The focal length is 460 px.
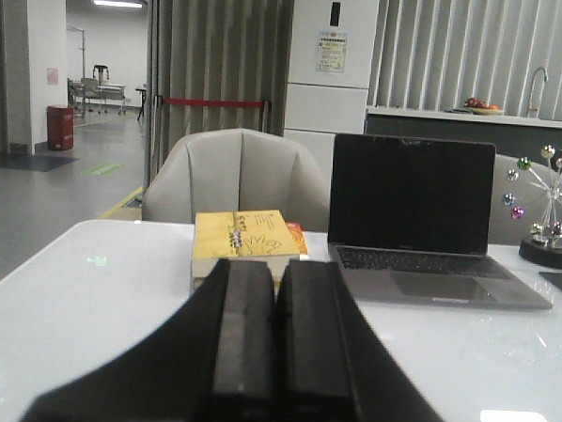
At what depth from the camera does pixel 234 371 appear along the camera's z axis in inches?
3.03

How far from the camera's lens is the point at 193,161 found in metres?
1.14

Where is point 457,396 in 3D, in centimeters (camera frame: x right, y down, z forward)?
(17.4, 18.2, 46.9)

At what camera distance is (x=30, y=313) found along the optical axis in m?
0.55

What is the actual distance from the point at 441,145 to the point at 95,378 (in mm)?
839

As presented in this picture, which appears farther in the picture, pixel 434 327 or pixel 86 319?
pixel 434 327

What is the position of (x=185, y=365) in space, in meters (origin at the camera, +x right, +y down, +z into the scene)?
(-0.015, 0.025, 0.076)

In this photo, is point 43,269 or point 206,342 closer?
point 206,342

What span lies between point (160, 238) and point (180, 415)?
2.612ft

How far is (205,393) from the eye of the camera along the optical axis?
0.07m

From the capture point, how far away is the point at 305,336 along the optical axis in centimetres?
8.5

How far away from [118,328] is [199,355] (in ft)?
1.65

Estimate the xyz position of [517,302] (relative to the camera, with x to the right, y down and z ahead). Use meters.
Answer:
(0.336, 0.129, 0.671)

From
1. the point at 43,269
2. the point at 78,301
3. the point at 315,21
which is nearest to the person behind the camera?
the point at 78,301

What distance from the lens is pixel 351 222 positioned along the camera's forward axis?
2.765ft

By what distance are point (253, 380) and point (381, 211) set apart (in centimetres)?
79.1

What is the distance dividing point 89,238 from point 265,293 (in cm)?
77.2

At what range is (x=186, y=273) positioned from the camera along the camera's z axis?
27.46 inches

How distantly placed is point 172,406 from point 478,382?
50.4 centimetres

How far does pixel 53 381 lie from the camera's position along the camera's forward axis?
1.447ft

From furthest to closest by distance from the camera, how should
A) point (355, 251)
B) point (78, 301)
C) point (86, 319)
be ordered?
point (355, 251) → point (78, 301) → point (86, 319)

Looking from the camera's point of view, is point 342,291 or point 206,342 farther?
point 342,291

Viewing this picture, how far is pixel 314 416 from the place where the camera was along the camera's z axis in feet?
0.23
